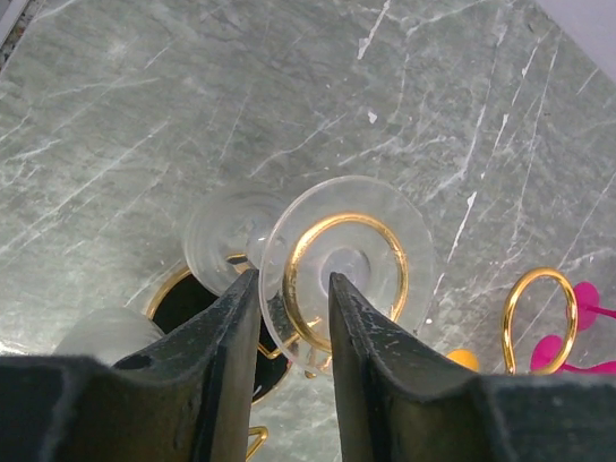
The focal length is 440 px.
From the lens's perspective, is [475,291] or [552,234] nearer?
[475,291]

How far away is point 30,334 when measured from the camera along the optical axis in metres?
0.377

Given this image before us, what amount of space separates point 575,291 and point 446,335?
0.247 meters

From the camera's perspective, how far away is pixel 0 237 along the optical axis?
36.1cm

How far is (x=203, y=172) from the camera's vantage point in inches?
16.80

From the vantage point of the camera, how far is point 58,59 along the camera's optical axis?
0.367m

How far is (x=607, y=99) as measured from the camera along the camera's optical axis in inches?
26.27

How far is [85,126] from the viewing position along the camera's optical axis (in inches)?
14.99

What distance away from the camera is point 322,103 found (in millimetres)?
473

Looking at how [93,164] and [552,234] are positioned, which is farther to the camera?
[552,234]

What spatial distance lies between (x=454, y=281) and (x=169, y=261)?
13.93 inches

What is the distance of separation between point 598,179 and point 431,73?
0.344 meters

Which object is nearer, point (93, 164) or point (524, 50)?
point (93, 164)

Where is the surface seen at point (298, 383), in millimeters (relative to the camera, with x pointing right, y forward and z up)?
(-11, 488, -167)

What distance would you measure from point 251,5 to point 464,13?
0.277 meters

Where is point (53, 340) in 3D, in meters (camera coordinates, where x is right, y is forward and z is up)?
(-0.224, 0.385, -0.096)

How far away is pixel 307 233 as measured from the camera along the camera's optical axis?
0.150 metres

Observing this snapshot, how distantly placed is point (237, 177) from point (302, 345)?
0.315 metres

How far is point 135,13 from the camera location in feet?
1.277

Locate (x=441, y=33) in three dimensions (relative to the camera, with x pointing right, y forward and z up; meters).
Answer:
(0.160, 0.530, 0.238)

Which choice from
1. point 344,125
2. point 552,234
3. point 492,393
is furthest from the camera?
point 552,234

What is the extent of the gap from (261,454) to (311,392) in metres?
0.084

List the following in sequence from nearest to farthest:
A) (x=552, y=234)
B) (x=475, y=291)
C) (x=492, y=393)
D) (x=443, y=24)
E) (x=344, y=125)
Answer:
(x=492, y=393)
(x=344, y=125)
(x=443, y=24)
(x=475, y=291)
(x=552, y=234)
